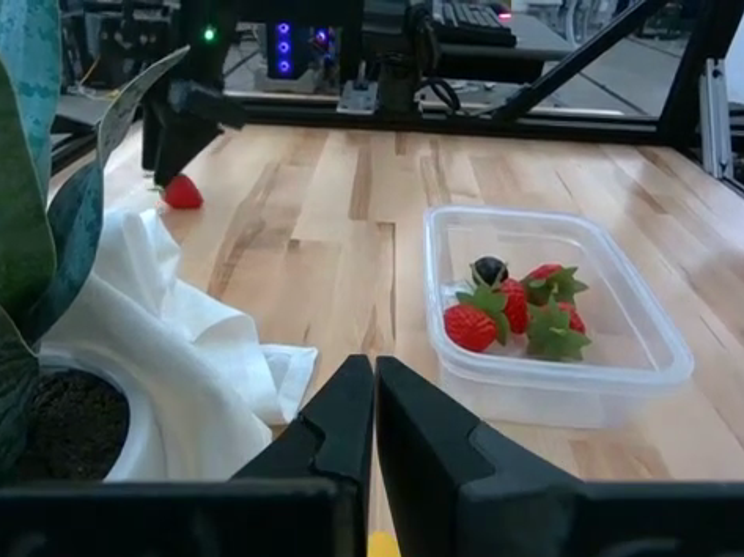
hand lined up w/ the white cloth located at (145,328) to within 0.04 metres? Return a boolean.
false
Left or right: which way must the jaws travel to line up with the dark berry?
right
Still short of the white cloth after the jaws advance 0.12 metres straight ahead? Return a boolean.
false
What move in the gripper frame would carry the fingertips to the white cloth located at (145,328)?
0.075 metres left, 0.020 metres down, 0.070 metres forward
